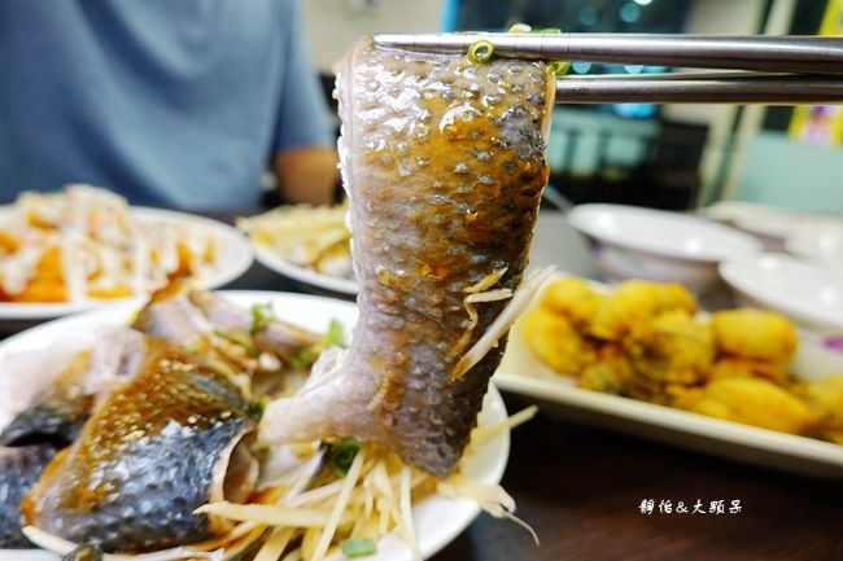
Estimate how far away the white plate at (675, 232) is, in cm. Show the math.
Opposite edges: (566, 216), (759, 250)
True size ≈ 14.3 cm
Size in pixels = √((759 - 566)² + (250 - 216)²) = 196 px
Focal length ≈ 560 px
Depth = focal length × true size / size in pixels = 560 × 14.3 / 196 = 40.9 cm
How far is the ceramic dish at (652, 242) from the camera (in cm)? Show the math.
Opposite edges: (567, 220), (762, 248)
True size ≈ 14.6 cm
Size in pixels = √((762 - 567)² + (248 - 220)²) = 197 px
Depth = focal length × true size / size in pixels = 560 × 14.6 / 197 = 41.5 cm
